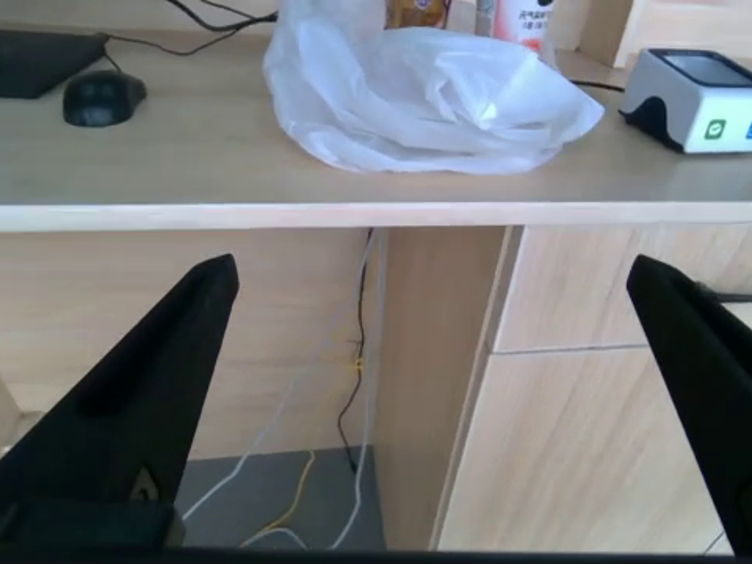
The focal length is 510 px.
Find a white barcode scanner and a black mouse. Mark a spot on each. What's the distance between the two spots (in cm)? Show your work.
White barcode scanner: pixel (705, 96), depth ≈ 42.8 cm
Black mouse: pixel (104, 96), depth ≈ 40.5 cm
Gap in the image plane ≈ 49.7 cm
Depth gap = 42.8 − 40.5 = 2.3 cm
Total distance = √(gap in the image plane² + depth gap²) = √(49.7² + 2.3²) = 49.8 cm
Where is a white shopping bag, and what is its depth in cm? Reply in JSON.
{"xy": [431, 94], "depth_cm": 27.8}
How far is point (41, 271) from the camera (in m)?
0.83
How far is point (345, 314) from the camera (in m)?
0.97
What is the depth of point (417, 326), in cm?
68.6
